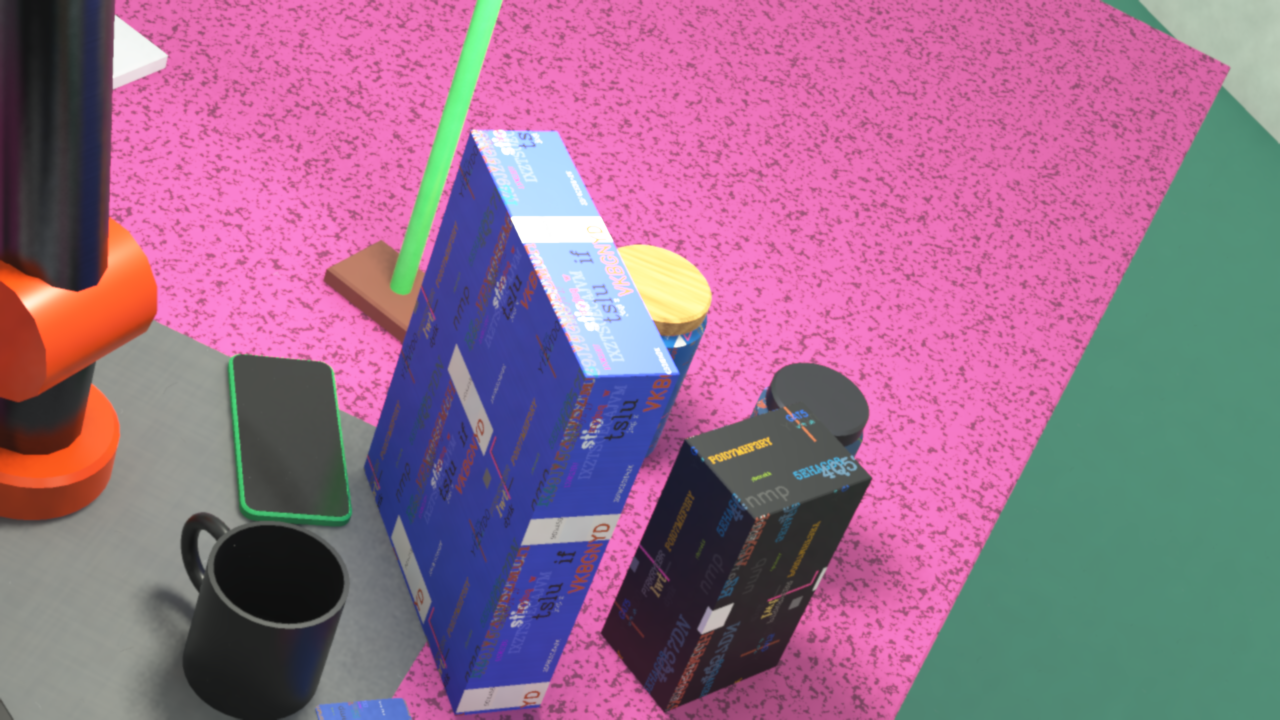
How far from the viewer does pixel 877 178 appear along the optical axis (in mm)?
1918

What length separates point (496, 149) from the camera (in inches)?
52.12

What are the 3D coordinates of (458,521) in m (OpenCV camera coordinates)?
(-0.103, 0.092, 1.362)

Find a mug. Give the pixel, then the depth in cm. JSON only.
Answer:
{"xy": [266, 588], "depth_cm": 136.8}

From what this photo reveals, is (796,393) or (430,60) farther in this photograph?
(430,60)

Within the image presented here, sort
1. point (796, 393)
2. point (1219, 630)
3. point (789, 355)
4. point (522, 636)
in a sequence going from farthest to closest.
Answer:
point (1219, 630) → point (789, 355) → point (796, 393) → point (522, 636)

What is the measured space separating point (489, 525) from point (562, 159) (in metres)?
0.208

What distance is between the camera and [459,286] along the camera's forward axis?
1.351 metres

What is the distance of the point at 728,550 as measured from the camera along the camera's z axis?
1344 mm

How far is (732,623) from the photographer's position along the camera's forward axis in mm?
1396

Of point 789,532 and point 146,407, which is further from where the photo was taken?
point 146,407

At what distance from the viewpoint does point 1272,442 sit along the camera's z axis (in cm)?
313.4

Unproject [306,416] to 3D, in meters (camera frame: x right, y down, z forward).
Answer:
(-0.210, 0.036, 1.509)

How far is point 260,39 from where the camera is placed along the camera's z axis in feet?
5.927

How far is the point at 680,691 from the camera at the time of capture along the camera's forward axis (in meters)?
1.418

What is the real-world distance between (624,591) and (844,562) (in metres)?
0.203

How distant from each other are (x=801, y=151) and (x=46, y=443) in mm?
746

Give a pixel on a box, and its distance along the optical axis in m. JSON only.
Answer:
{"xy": [733, 553], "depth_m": 1.341}

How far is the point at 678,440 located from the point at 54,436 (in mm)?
433
